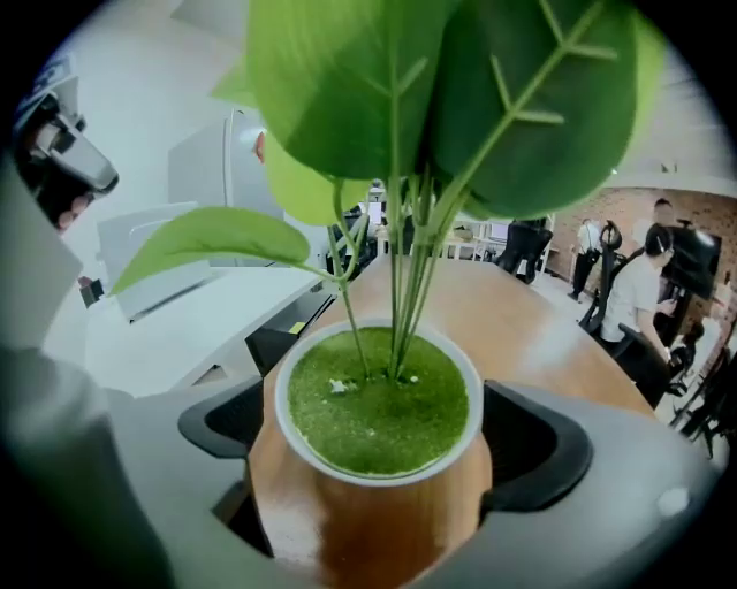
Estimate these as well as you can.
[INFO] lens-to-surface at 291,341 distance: 27.3 inches
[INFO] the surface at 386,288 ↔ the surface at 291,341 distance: 19.5 inches
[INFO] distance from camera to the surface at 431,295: 16.5 inches
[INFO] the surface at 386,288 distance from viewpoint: 17.9 inches
